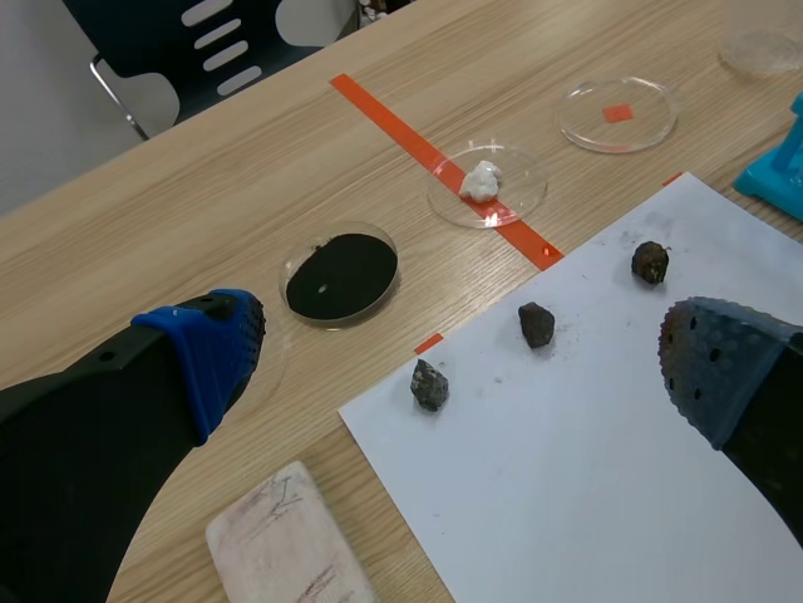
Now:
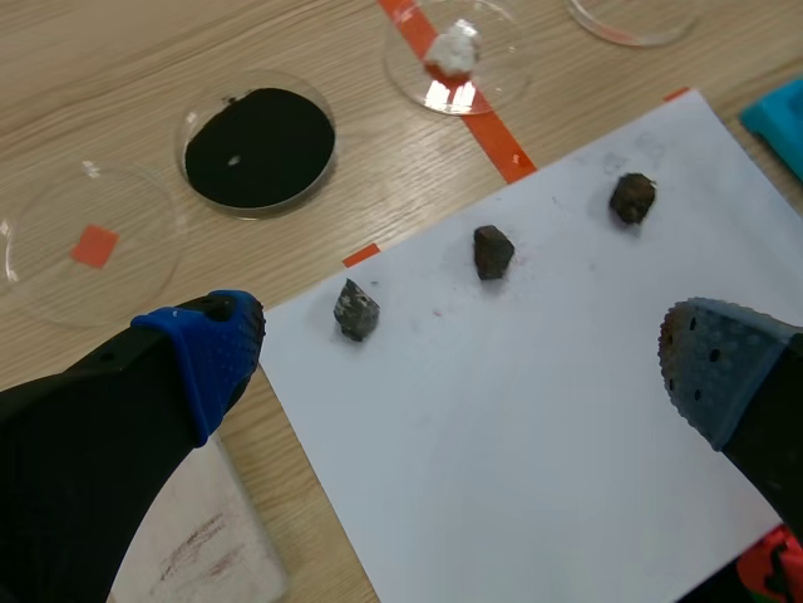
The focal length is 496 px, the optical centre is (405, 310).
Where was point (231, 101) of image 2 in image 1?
[317, 248]
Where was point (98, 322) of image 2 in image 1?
[227, 422]
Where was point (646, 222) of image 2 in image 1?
[667, 280]
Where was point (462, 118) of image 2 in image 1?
[495, 229]
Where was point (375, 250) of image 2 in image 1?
[439, 338]
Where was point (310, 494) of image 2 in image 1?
[407, 547]
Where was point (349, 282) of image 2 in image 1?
[420, 360]
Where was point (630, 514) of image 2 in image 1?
[716, 541]
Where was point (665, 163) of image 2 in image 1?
[675, 232]
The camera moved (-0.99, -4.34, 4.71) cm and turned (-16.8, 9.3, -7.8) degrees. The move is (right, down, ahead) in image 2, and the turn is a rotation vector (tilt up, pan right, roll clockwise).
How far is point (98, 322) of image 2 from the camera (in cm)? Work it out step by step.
Same point in image 1: (227, 422)
Lens distortion: small
With the camera's turn undone = (227, 422) rotated by (16.8, -9.3, 7.8) degrees = (129, 245)
Shift in y = 245 - 322 = -77 px
Pixels from centre = 245 - 310 = -65 px
Depth = (focal length * move down - pixels from centre * move ahead) / shift = (496 * (-4.34) - (-65) * 4.71) / (-77) = (-2152.64 - (-306.15)) / (-77) = -1846.49 / (-77) = 24.0 cm
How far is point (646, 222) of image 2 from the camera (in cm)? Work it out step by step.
Same point in image 1: (667, 280)
Lens distortion: small
With the camera's turn undone = (667, 280) rotated by (16.8, -9.3, 7.8) degrees = (593, 166)
Shift in y = 166 - 222 = -56 px
Pixels from centre = 166 - 310 = -144 px
Depth = (focal length * move down - pixels from centre * move ahead) / shift = (496 * (-4.34) - (-144) * 4.71) / (-56) = (-2152.64 - (-678.24)) / (-56) = -1474.4 / (-56) = 26.3 cm
